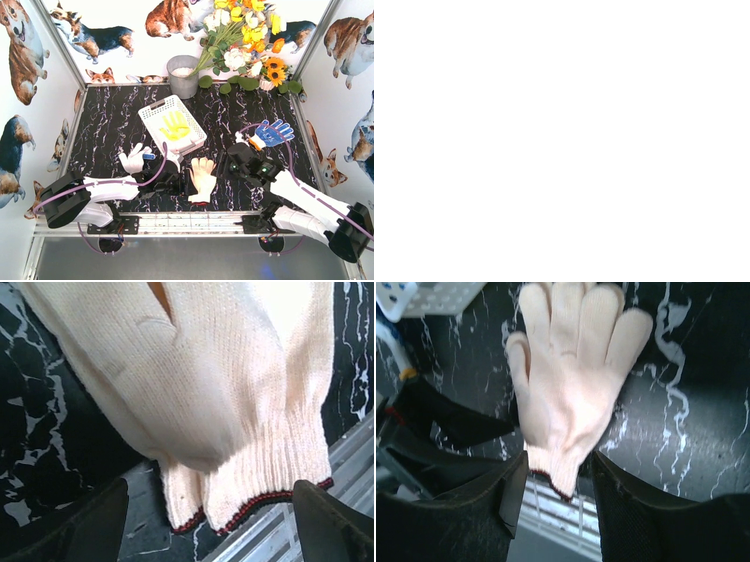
Work out how far the cuff at column 247, row 466 is from point column 139, row 484. 0.051 m.
Of the two, point column 26, row 425 and the cuff at column 247, row 466, which one is farther back? The cuff at column 247, row 466.
What distance separates point column 279, row 408 from the camera? 0.170 m.
Which has the lower depth value, point column 113, row 381 or point column 161, row 522? Point column 113, row 381.
Range to point column 148, row 306? 0.130 m.
